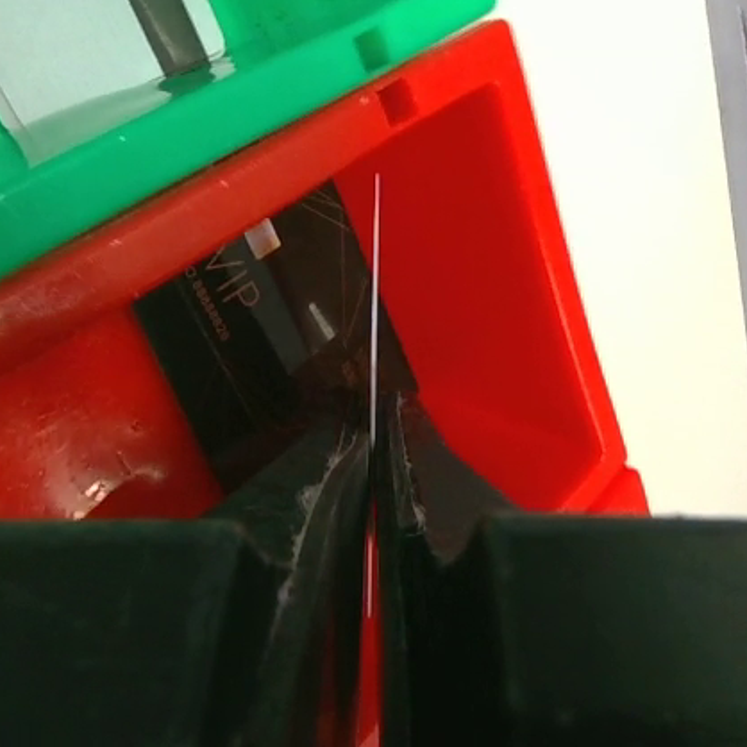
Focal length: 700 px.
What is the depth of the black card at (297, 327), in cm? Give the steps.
Real size ≈ 6.4 cm
Endpoints: (176, 392), (370, 289)
Apparent size = √((370 - 176)² + (392 - 289)²) = 220 px
Distance = focal length · real size / apparent size = 700 · 6.4 / 220 = 20.4 cm
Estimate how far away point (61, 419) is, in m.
0.166
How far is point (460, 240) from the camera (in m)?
0.171
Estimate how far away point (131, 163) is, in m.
0.099
